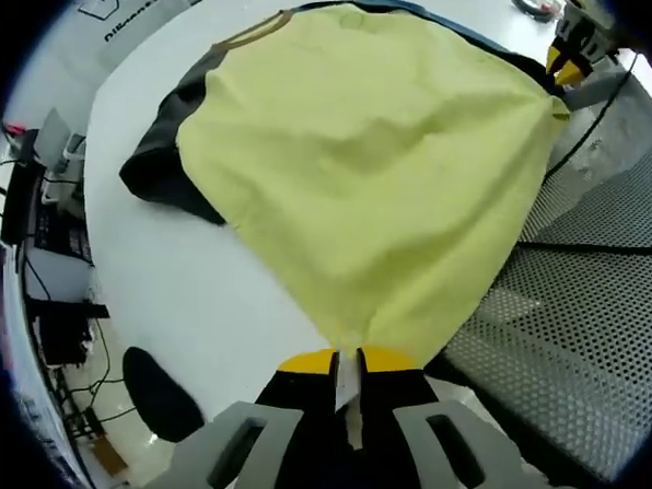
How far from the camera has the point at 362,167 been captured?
147 millimetres

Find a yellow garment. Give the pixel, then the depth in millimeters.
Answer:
(369, 160), 146 millimeters

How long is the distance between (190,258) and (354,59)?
0.766 feet

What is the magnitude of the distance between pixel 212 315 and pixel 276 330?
0.051 m

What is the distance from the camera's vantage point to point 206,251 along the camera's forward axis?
15.9 centimetres

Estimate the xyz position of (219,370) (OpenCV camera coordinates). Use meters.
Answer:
(-0.081, 0.092, 0.141)

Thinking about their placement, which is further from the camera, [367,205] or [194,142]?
[194,142]

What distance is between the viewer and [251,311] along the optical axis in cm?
14.6

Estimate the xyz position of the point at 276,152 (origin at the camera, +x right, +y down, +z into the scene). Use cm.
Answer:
(-3.6, -6.5, 15.4)

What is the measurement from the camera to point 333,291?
0.131 m

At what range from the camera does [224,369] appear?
14.0 centimetres

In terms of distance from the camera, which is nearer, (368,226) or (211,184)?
(368,226)

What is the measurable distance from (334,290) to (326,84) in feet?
0.541

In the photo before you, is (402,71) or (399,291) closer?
(399,291)

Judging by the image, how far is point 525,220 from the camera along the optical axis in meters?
0.127

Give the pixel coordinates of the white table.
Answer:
(194, 303)

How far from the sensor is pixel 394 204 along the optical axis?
0.451ft

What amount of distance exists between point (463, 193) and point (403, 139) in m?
0.056

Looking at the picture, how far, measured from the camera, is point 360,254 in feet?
0.421
